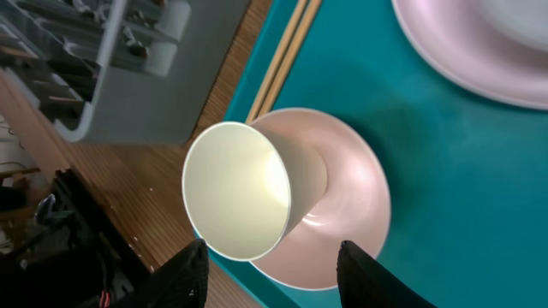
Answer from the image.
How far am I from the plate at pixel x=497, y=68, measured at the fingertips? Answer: Around 165 mm to the plate at pixel x=497, y=68.
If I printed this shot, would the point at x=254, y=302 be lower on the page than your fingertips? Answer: Yes.
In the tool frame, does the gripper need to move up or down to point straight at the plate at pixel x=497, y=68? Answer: Shift up.
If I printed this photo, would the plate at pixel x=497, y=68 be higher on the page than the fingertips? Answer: Yes.
